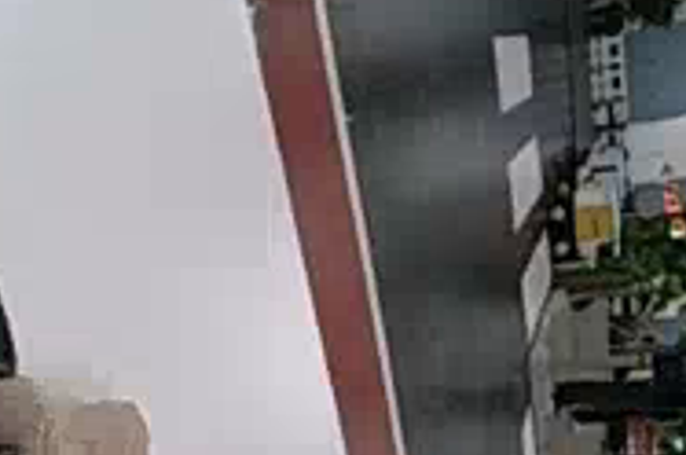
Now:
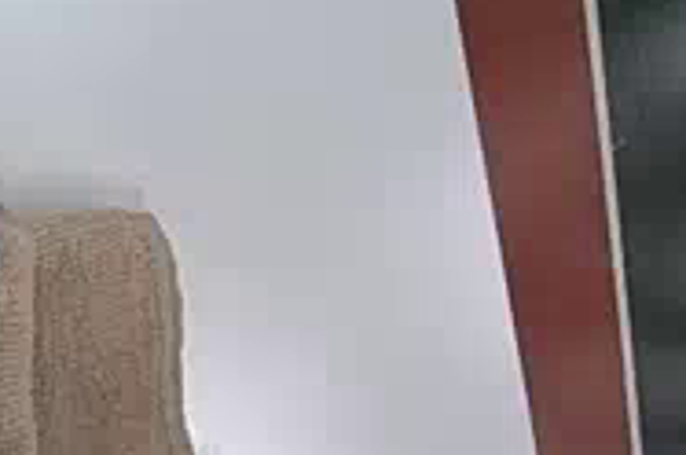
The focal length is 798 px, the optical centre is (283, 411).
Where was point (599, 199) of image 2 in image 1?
[363, 299]
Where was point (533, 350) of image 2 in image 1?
hidden
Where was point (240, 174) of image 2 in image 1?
[162, 354]
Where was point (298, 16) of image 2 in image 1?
[193, 230]
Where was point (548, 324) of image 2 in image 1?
hidden
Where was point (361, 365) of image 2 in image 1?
out of view
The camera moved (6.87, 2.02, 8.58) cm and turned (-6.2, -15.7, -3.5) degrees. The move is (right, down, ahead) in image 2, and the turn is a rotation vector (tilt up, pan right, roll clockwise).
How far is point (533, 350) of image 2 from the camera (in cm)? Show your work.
Same point in image 1: hidden, so can't triangulate
Estimated depth ≈ 237.3 cm
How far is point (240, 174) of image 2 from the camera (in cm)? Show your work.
Same point in image 1: (162, 354)
Lens distortion: small
Without the rotation = (162, 354) rotated by (6.2, 15.7, 3.5) degrees = (388, 265)
Parallax in x = 388 - 240 = 148 px
Pixels from centre = 388 - 283 = 105 px
Depth = (focal length * move right - pixels from centre * move ahead) / parallax = (798 * 6.87 - 105 * 8.58) / 148 = (5482.26 - 900.9) / 148 = 4581.36 / 148 = 31.0 cm
